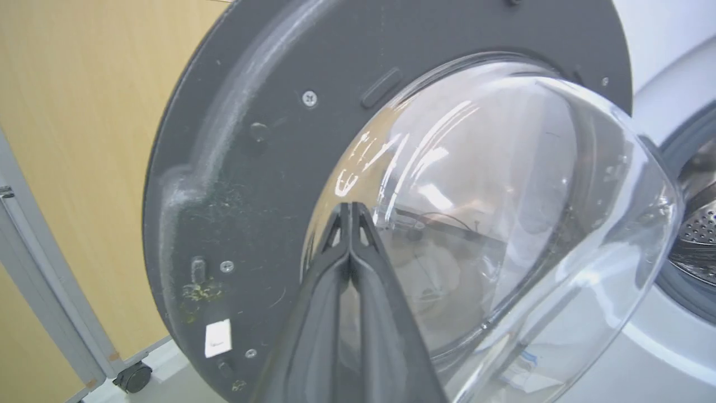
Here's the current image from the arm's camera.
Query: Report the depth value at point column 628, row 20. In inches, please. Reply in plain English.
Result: Point column 628, row 20 is at a depth of 11.0 in.
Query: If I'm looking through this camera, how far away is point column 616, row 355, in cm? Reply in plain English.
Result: Measured from the camera, point column 616, row 355 is 40.6 cm away.
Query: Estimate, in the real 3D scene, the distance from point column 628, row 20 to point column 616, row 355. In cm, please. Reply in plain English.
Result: A string stretched from point column 628, row 20 to point column 616, row 355 would measure 48.0 cm.
